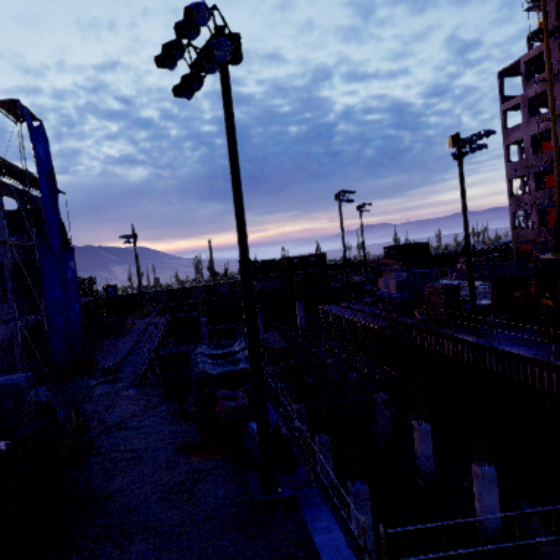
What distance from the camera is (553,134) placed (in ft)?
161

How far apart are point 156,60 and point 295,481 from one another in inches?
450

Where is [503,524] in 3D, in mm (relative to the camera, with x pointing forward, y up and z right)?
(20929, -10152, 9066)

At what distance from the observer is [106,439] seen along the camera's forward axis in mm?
16204

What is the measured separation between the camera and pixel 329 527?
10141 mm

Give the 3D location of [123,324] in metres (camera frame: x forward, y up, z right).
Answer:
(44.04, -4.38, -15.40)

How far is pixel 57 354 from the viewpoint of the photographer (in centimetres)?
2624

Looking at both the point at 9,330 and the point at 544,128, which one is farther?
the point at 544,128

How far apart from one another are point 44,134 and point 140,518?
83.6 feet

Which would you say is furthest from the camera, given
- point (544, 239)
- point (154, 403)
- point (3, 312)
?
point (544, 239)

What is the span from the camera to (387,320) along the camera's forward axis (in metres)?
37.9

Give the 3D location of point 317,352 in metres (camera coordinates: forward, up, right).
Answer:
(43.18, -6.57, 3.04)

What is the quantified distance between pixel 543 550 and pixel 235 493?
13789mm

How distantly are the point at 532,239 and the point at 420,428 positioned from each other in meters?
38.2

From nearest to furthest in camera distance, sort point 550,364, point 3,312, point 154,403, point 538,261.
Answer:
point 154,403, point 550,364, point 3,312, point 538,261

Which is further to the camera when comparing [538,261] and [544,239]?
[544,239]

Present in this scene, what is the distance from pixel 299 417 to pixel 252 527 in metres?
18.1

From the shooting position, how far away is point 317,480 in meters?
12.3

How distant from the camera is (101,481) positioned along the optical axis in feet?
42.0

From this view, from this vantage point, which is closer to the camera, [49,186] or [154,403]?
[154,403]

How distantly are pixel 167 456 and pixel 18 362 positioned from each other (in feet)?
49.3

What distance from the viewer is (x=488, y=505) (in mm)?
19224

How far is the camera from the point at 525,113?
55.7 metres
